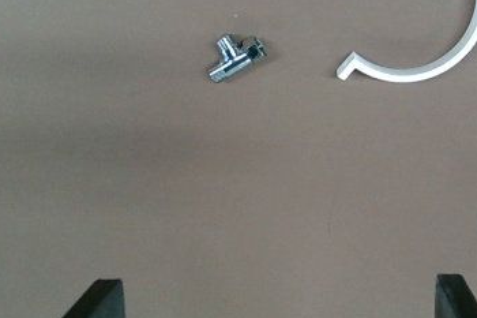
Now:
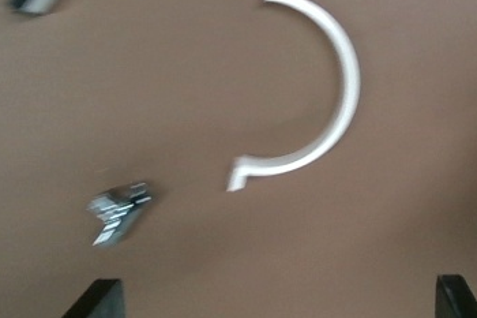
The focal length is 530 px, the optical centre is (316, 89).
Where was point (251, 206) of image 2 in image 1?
[345, 98]
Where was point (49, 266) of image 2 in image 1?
[159, 77]
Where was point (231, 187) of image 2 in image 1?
[335, 75]
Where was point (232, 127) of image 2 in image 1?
[358, 24]
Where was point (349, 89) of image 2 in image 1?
[470, 34]
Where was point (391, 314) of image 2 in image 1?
[418, 241]
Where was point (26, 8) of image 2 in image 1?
out of view
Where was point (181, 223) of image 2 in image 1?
[281, 88]
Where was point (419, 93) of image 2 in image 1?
out of view
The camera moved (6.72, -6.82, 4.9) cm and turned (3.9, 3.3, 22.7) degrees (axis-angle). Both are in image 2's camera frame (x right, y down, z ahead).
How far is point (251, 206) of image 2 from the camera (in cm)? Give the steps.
Match in image 1: (345, 98)
Lens distortion: small
Corrected for the turn = (345, 98) rotated by (-3.9, -3.3, -22.7) degrees = (324, 127)
Shift in y = 127 − 206 = -79 px
Pixels from centre = 127 − 89 = 38 px
Depth = (focal length × move down − pixels from centre × move ahead) ÷ shift = (530 × (-6.82) − 38 × 4.9) ÷ (-79) = (-3614.6 − 186.2) ÷ (-79) = -3800.8 ÷ (-79) = 48.1 cm
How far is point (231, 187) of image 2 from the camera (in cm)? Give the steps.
Match in image 1: (335, 75)
Lens distortion: small
Corrected for the turn = (335, 75) rotated by (-3.9, -3.3, -22.7) degrees = (305, 110)
Shift in y = 110 − 187 = -77 px
Pixels from centre = 110 − 89 = 21 px
Depth = (focal length × move down − pixels from centre × move ahead) ÷ shift = (530 × (-6.82) − 21 × 4.9) ÷ (-77) = (-3614.6 − 102.9) ÷ (-77) = -3717.5 ÷ (-77) = 48.3 cm
